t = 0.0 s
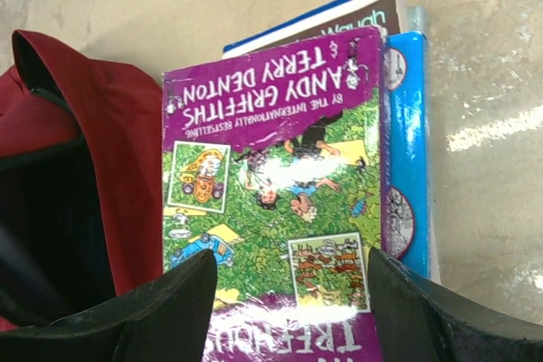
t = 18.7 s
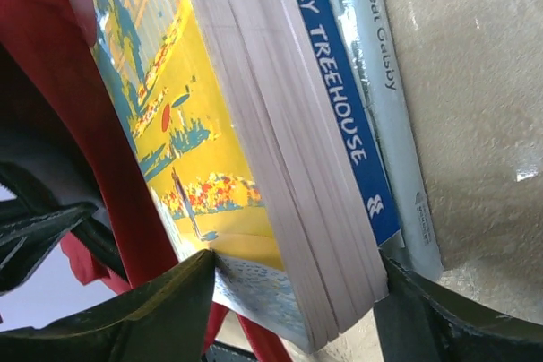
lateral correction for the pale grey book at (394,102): right
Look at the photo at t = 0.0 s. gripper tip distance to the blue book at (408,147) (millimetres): 84
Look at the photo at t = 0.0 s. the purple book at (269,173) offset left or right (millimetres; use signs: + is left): 12
